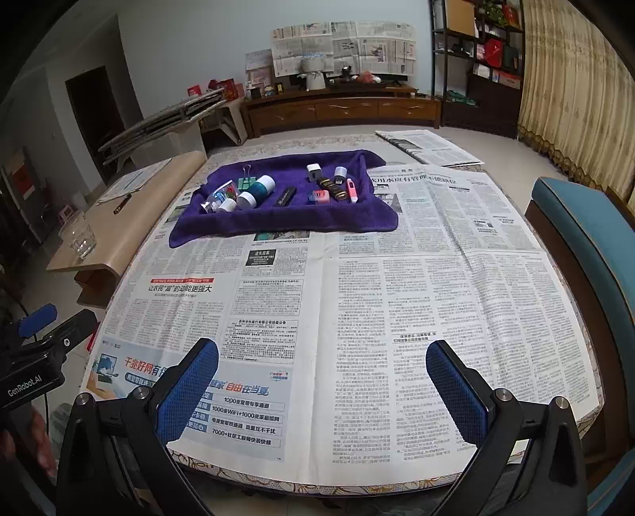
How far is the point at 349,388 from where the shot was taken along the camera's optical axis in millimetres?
213

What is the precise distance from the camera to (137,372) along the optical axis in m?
0.23

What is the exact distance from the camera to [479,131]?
1.84 meters

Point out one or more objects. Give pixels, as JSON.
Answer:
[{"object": "blue chair", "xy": [587, 238]}]

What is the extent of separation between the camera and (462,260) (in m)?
0.29

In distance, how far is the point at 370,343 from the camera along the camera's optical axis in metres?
0.24

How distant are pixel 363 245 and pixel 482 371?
221 millimetres

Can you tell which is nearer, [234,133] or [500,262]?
[500,262]

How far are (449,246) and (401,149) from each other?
35.8 centimetres

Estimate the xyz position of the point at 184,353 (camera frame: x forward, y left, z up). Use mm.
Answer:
(250, 166, -99)

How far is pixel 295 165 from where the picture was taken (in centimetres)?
49.0

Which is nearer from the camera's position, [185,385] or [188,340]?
[185,385]

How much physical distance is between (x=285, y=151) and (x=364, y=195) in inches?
14.44

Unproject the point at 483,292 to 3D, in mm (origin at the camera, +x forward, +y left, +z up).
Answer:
(256, -200, -27)

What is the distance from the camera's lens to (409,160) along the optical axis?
49.8 centimetres

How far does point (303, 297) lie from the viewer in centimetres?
28.7

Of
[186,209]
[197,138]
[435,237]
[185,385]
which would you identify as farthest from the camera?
[197,138]

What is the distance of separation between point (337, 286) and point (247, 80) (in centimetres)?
261.0
